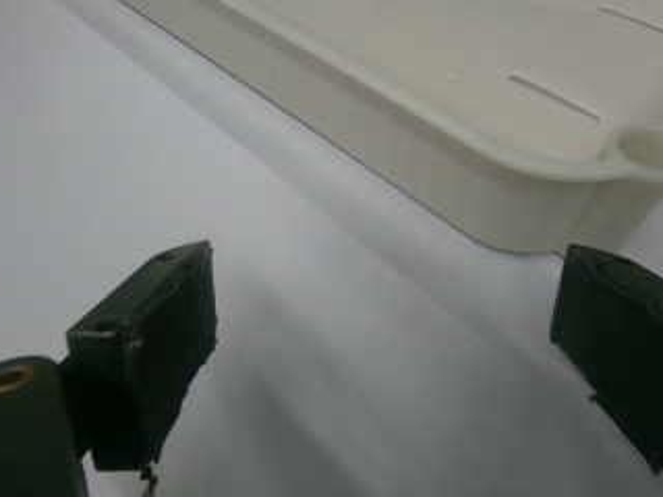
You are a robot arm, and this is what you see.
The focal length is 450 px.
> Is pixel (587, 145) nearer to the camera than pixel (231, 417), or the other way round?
pixel (231, 417)
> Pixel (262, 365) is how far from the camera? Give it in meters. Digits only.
0.114
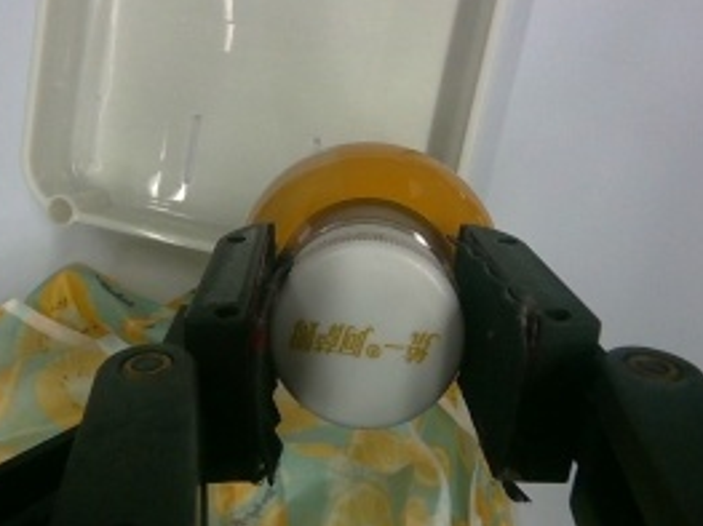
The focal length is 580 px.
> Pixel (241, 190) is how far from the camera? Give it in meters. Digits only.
0.298
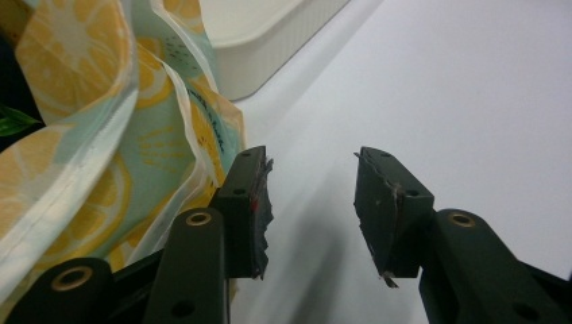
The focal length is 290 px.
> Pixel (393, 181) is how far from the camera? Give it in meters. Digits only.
0.078
